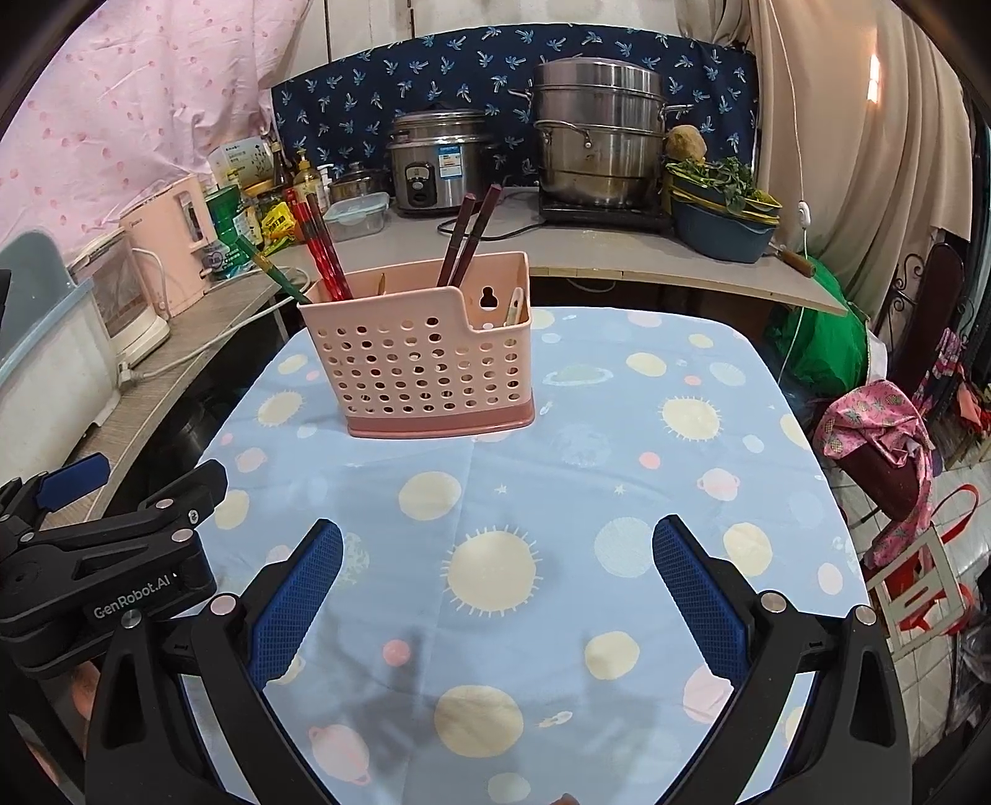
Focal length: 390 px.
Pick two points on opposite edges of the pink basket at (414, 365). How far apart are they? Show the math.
Real span ≈ 15.8 cm
Edges: (411, 263), (429, 437)
Span in pixels = √((429 − 411)² + (437 − 263)²) = 175 px
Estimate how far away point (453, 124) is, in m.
0.65
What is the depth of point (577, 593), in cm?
23.6
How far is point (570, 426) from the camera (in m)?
0.35
